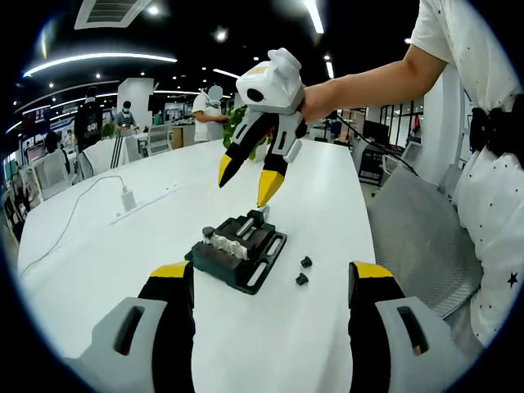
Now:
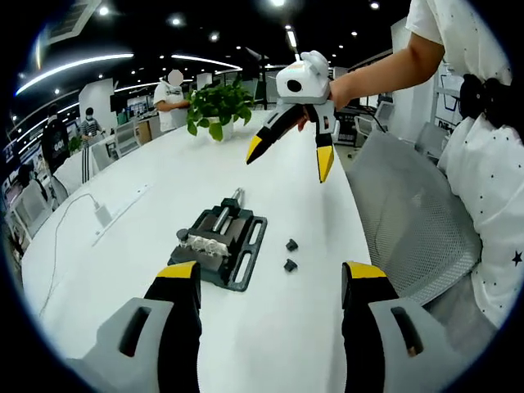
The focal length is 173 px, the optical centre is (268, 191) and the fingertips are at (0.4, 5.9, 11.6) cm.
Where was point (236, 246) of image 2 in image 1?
[255, 252]
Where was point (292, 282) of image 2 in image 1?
[301, 294]
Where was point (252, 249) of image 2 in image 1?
[269, 259]
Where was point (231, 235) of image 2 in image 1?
[252, 242]
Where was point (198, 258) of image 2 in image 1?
[216, 256]
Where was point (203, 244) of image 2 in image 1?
[225, 244]
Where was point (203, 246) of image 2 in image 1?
[224, 246]
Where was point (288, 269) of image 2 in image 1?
[299, 283]
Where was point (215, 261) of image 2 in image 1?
[233, 261]
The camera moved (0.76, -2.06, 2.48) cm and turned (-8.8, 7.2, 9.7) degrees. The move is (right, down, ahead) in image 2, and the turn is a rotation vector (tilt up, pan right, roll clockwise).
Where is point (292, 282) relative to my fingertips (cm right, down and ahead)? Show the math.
In image 1: (301, 294)
Lens distortion: too large to triangulate
Depth ≈ 22.1 cm
Right of the camera ≈ 3.4 cm
Down from the camera ≈ 12.9 cm
From the fingertips = (right, down, depth) − fingertips = (3.4, 12.9, 22.1) − (0.4, 5.9, 11.6) = (3.0, 7.0, 10.5) cm
Is that point where the fingertips would close? no
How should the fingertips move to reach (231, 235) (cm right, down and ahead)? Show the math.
In image 1: (252, 242)
Lens distortion: small
Without the rotation = (252, 242) rotated by (8.8, -7.2, -9.7) degrees = (237, 219)
Shift in y = 219 − 235 = -16 px
Pixels from centre = 219 − 191 = 28 px
Depth = (focal length × move down − pixels from centre × move ahead) ÷ shift = (173 × (-2.06) − 28 × 2.48) ÷ (-16) = (-356.38 − 69.44) ÷ (-16) = -425.82 ÷ (-16) = 26.6 cm
Right of the camera ≈ -5.9 cm
Down from the camera ≈ 7.0 cm
From the fingertips = (right, down, depth) − fingertips = (-5.9, 7.0, 26.6) − (0.4, 5.9, 11.6) = (-6.3, 1.1, 15.0) cm
Is that point where the fingertips would close? no
